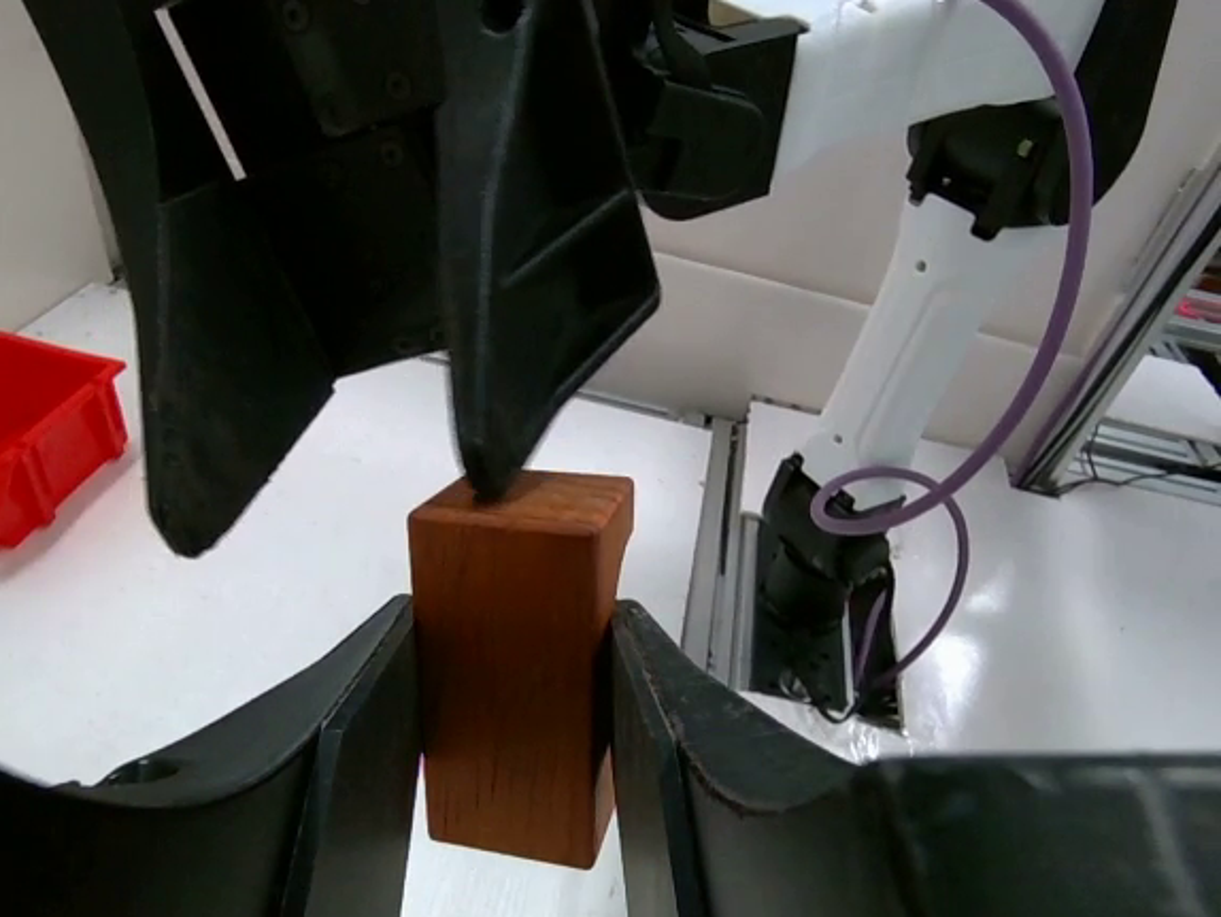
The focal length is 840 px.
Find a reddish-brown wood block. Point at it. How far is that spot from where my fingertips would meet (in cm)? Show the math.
Where the fingertips would meet: at (513, 613), depth: about 14.9 cm
Reddish-brown wood block: at (515, 660), depth: about 12.9 cm
Forward = object depth - fingertip depth = 12.9 - 14.9 = -2.0 cm
Right of the fingertips: about 0.1 cm
Down from the fingertips: about 0.5 cm
Distance = sqrt(forward^2 + right^2 + down^2) = sqrt((-2.0)^2 + 0.1^2 + 0.5^2) = 2.1 cm
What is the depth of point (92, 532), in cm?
64.0
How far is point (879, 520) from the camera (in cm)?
52.9
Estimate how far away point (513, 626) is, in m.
0.13
